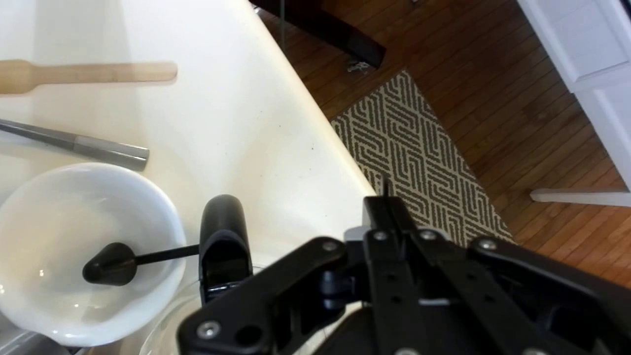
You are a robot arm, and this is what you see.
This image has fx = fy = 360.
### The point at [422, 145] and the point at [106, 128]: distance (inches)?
About 49.2 inches apart.

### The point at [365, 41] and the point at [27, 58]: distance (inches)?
About 42.2 inches apart.

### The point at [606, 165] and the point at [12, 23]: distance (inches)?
About 78.9 inches apart.

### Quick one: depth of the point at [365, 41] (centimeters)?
The camera is 121.9 centimeters from the point at [365, 41].

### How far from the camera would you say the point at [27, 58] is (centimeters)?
Approximately 29.4 centimeters.

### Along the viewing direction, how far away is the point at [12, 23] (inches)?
The camera is 11.5 inches from the point at [12, 23].

